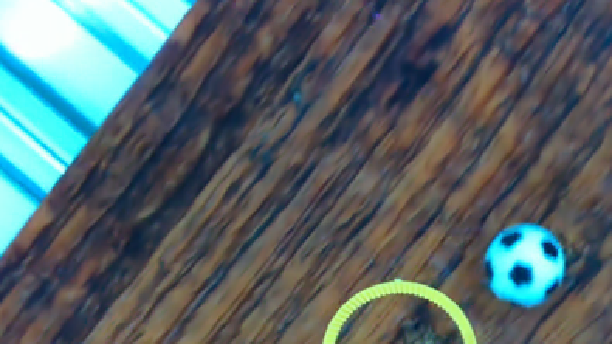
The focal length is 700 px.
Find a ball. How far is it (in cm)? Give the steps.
Pixel: (524, 254)
Edges: (495, 294), (553, 236)
Apparent size = sqrt((553 - 495)**2 + (294 - 236)**2) = 82 px
Physical size ~ 3.6 cm
Distance = focal length * physical size / apparent size = 700 * 3.6 / 82 = 30.7 cm
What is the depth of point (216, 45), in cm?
32.7
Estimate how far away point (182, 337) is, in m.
0.334
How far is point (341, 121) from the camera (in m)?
0.329
